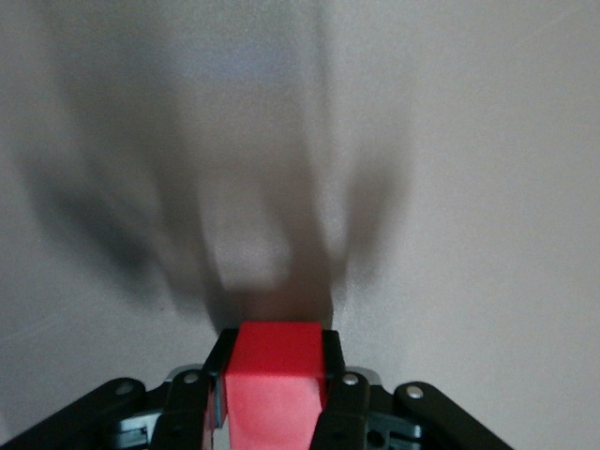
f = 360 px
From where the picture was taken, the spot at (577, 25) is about 11.7 cm away.
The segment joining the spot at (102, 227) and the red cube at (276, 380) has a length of 8.5 cm.
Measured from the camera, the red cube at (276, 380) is 12.1 cm away.
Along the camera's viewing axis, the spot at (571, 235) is 14.6 cm out.
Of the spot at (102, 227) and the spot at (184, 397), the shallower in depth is the spot at (184, 397).
